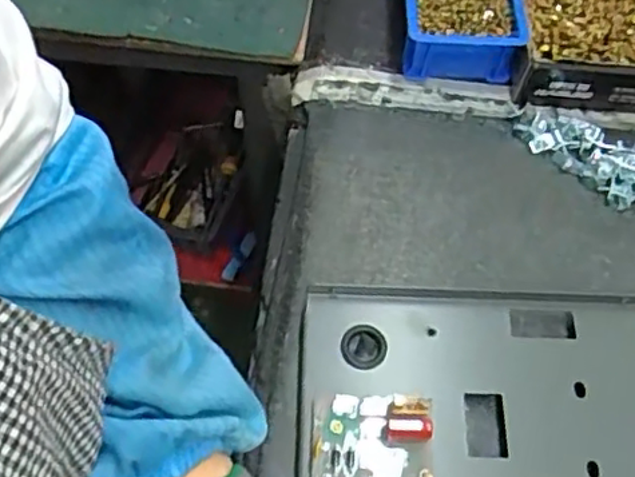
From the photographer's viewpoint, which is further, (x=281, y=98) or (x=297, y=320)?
(x=281, y=98)

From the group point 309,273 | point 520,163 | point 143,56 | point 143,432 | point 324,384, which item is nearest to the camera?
point 143,432

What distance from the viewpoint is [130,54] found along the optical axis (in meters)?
0.646

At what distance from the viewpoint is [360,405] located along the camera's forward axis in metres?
0.463

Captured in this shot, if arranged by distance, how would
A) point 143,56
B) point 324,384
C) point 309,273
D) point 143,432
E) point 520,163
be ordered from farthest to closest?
point 143,56
point 520,163
point 309,273
point 324,384
point 143,432

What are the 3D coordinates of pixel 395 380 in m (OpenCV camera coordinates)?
(0.050, 0.090, 0.484)

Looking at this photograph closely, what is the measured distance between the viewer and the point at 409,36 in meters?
0.573

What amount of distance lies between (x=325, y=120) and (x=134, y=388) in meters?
0.320

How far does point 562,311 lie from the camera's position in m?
0.519

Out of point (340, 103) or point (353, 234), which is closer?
point (353, 234)

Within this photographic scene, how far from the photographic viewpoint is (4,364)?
209 millimetres

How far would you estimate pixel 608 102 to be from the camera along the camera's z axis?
1.999ft

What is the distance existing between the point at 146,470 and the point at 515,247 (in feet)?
1.068

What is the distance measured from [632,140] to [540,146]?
8.0 cm

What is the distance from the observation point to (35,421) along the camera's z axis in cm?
22.1

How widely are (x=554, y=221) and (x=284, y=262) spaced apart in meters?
0.209

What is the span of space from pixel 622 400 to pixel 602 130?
222 mm

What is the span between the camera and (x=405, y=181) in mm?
565

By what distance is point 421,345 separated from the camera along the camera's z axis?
0.496 m

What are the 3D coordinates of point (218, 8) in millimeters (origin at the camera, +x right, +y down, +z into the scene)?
(-86, -201, 649)

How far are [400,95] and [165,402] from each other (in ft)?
1.175

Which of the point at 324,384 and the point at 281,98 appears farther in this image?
the point at 281,98

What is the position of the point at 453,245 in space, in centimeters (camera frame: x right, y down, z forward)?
(10.0, 0.5, 54.9)
